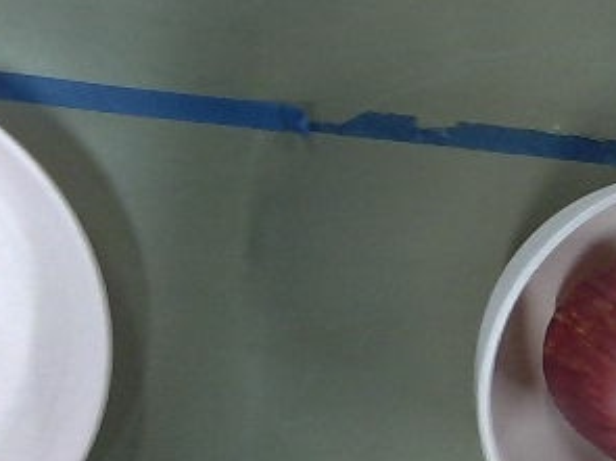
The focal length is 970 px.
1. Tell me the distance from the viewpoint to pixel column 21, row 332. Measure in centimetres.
About 36.2 cm.
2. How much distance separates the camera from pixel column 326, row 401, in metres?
About 0.380 m.
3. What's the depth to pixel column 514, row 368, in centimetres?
I'd say 36.8 cm.
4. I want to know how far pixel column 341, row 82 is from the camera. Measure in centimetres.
The depth is 35.4 cm.
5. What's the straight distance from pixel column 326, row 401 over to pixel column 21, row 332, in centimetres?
Straight line: 11.8 cm.
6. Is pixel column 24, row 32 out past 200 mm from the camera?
yes
